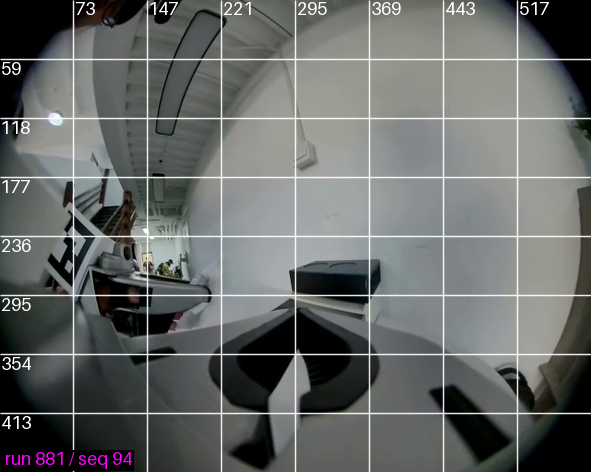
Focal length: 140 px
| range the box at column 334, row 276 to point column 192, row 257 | 3083 mm |
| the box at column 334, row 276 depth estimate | 326 mm |
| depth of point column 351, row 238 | 441 mm |
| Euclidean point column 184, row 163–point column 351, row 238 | 2963 mm |
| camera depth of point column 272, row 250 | 711 mm |
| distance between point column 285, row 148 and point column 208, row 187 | 1295 mm |
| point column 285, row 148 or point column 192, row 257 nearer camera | point column 285, row 148 |
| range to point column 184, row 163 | 1916 mm |
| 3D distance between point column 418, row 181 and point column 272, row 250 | 657 mm |
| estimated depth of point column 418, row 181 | 295 mm |
